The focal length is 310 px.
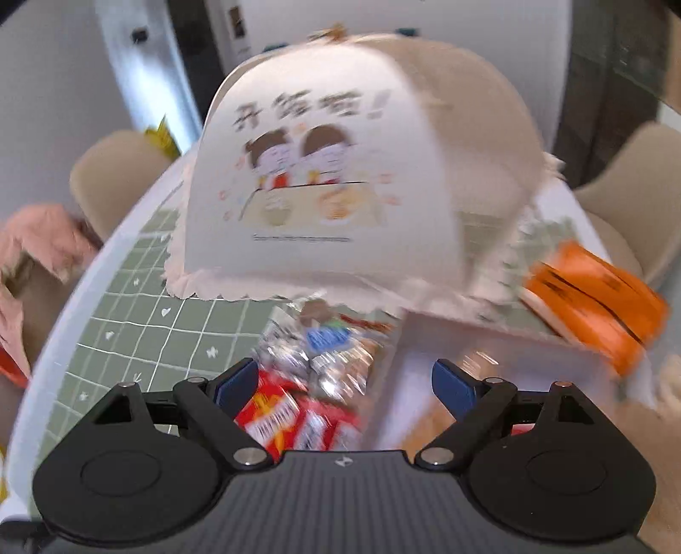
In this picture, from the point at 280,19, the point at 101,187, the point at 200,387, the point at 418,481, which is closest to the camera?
the point at 418,481

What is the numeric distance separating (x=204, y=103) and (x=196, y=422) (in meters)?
3.739

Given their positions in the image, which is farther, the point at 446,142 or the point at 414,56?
the point at 414,56

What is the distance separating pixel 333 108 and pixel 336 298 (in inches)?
8.29

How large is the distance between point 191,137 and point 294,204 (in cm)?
310.8

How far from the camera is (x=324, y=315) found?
343mm

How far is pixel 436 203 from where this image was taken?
1.002ft

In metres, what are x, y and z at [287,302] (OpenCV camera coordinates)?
(-0.064, 0.018, 0.360)

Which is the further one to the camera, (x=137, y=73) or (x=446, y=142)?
(x=137, y=73)

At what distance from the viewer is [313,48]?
35.9 centimetres

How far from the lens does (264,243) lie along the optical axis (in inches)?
14.34

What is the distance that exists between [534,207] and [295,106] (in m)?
0.382

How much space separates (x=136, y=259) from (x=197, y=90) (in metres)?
3.201

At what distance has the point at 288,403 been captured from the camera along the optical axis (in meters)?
0.271

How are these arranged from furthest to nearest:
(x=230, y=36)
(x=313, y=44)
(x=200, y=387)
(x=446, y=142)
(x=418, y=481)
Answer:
(x=230, y=36) > (x=313, y=44) > (x=446, y=142) > (x=200, y=387) > (x=418, y=481)

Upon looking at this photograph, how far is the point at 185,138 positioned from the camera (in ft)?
8.540

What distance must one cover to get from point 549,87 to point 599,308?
6.103ft

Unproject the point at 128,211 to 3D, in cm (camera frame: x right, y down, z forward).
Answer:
(-71.3, -24.9, 85.5)

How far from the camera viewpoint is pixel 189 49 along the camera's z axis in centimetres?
231.7

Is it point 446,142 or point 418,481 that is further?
point 446,142

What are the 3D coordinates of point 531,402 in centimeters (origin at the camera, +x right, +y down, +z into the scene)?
(5.4, 3.3, 7.6)

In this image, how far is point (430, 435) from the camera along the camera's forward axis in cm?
19.6

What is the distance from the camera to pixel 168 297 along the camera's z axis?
1.287 feet
